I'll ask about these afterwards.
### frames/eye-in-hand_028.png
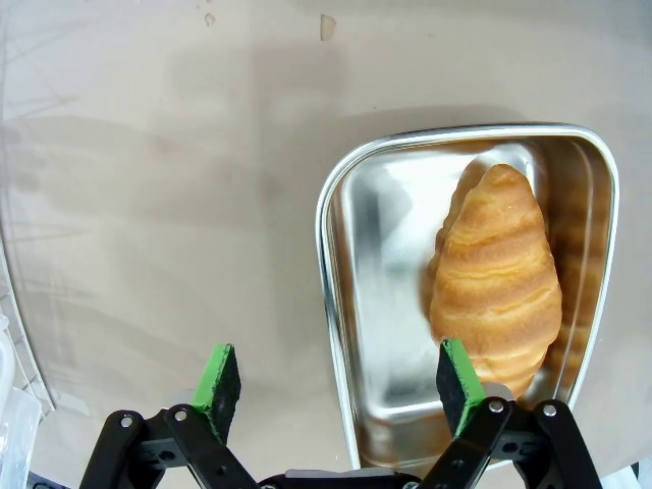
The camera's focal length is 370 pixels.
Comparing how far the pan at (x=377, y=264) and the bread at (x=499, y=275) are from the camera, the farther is the pan.
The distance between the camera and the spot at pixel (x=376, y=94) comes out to 15.7 centimetres.
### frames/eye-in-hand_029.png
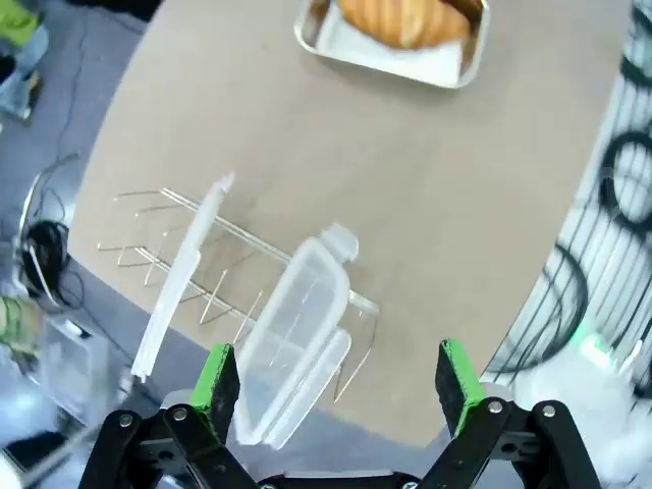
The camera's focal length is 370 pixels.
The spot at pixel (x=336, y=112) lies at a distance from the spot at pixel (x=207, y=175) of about 16.9 centimetres.
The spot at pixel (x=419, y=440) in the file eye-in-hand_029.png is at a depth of 42.9 centimetres.
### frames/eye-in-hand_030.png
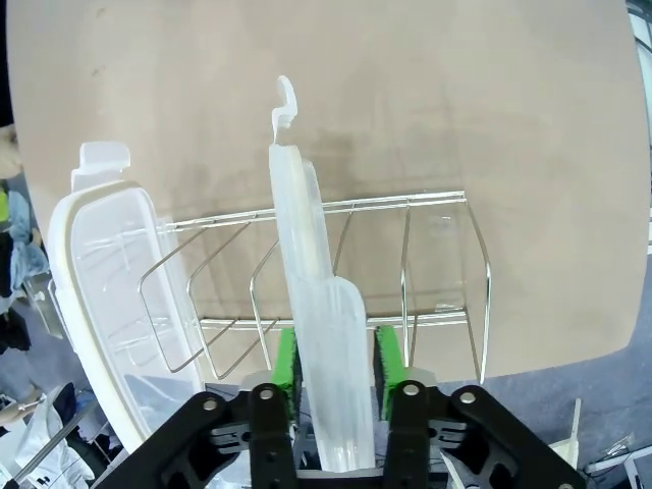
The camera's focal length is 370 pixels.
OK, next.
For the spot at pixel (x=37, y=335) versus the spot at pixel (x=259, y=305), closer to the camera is the spot at pixel (x=259, y=305).
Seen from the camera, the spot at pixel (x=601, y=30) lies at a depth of 16.5 centimetres.
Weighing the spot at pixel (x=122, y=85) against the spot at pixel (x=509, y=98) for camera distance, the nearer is the spot at pixel (x=509, y=98).
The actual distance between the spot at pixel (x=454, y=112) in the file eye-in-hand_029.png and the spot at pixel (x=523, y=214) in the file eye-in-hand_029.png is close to 13.6 centimetres.
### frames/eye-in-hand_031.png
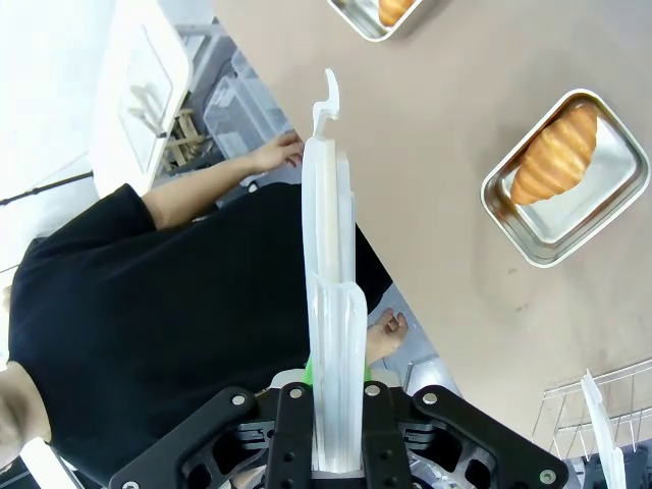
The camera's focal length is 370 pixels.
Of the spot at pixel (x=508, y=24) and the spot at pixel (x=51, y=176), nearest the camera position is the spot at pixel (x=508, y=24).
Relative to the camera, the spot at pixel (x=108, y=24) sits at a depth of 129.3 centimetres.
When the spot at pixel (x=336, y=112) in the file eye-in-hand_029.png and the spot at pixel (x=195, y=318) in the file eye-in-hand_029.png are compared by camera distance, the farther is the spot at pixel (x=195, y=318) in the file eye-in-hand_029.png.
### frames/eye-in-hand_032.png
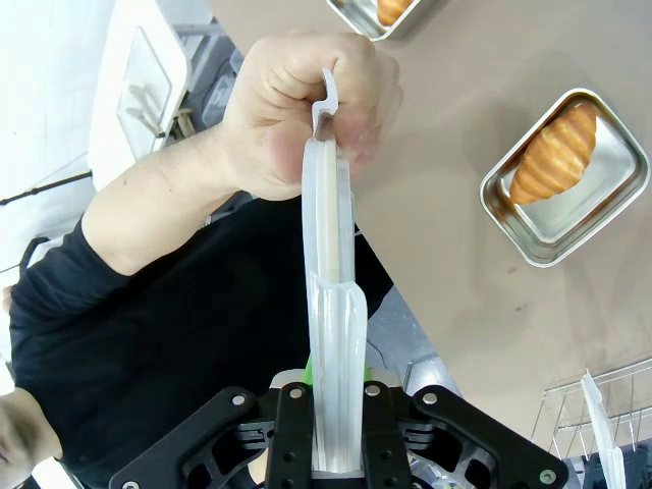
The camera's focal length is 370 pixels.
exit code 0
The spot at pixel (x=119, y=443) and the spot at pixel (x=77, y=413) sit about 7.0 centimetres from each other.
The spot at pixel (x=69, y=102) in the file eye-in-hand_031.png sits 150.2 centimetres from the camera.
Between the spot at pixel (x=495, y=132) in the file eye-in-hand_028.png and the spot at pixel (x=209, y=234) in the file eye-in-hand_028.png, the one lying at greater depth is the spot at pixel (x=209, y=234) in the file eye-in-hand_028.png.
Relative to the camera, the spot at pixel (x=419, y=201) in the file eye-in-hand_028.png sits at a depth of 17.4 centimetres.
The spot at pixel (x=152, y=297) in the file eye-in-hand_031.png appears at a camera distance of 49.2 centimetres.
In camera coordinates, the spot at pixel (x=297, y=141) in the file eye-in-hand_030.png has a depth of 24.5 centimetres.
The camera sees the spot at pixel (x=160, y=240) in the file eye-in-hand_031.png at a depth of 56.1 centimetres.
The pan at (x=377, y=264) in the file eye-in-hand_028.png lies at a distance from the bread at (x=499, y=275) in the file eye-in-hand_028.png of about 6.2 centimetres.
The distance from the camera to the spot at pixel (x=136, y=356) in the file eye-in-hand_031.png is 45.0 centimetres.
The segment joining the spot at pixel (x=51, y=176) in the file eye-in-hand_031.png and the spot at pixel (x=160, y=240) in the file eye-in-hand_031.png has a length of 191.2 centimetres.
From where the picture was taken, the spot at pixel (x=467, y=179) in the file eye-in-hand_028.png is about 16.9 centimetres away.
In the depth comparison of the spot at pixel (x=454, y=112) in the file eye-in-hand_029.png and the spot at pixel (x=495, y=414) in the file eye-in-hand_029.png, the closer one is the spot at pixel (x=495, y=414) in the file eye-in-hand_029.png.
